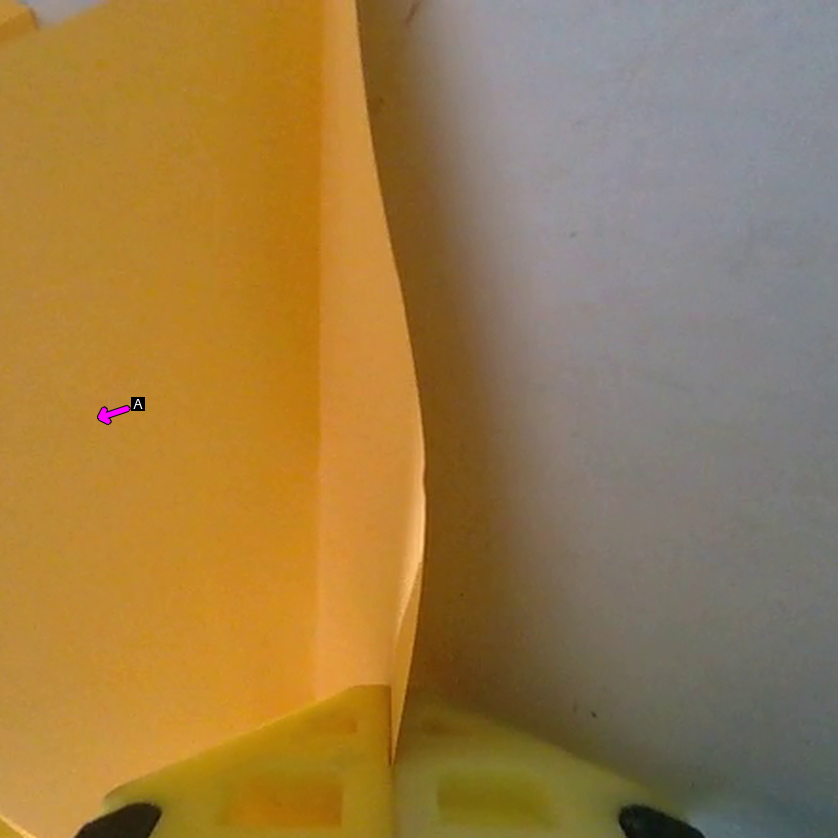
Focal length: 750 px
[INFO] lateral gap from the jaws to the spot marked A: left by 37 millimeters
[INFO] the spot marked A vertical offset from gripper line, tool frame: up by 34 millimeters
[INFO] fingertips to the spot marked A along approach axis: 18 millimeters
